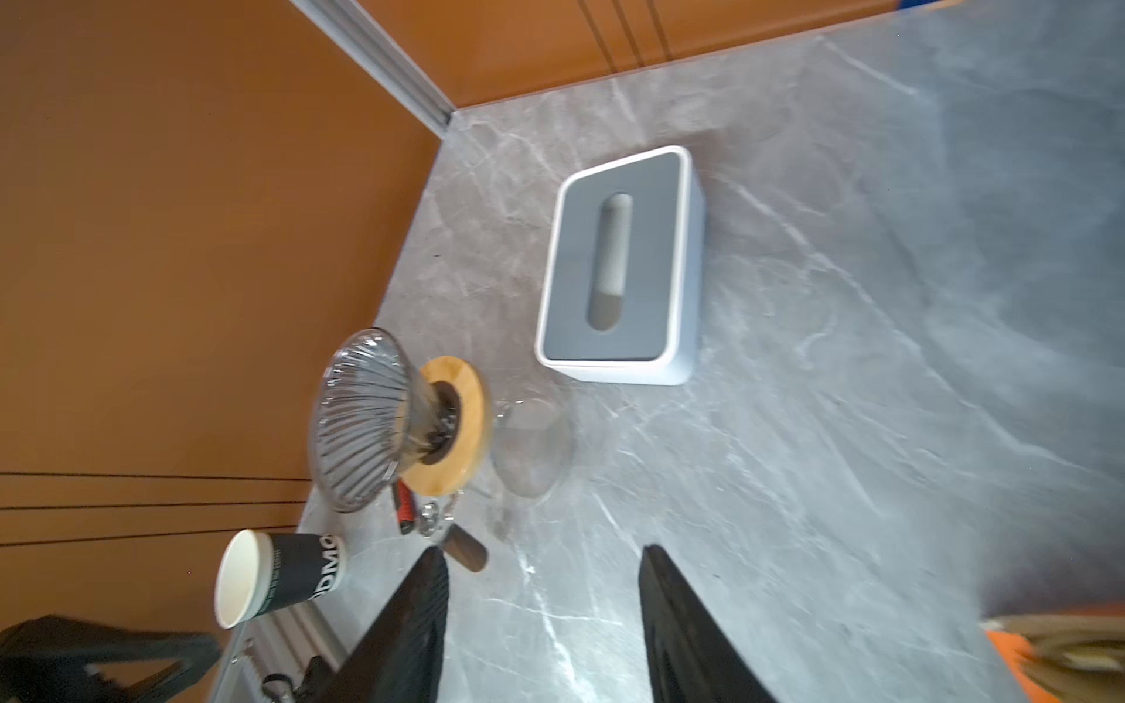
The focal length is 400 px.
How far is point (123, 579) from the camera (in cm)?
50.0
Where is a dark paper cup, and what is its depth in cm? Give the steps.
Position in the image: (275, 569)
Opposite edges: (262, 532), (288, 605)
Size in pixels = √((288 − 262)² + (605 − 532)²) = 77 px
Physical size ≈ 8.3 cm
Distance = focal length × physical size ÷ size in pixels = 400 × 8.3 ÷ 77 = 43.1 cm
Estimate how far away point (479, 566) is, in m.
0.348
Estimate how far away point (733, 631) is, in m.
0.267
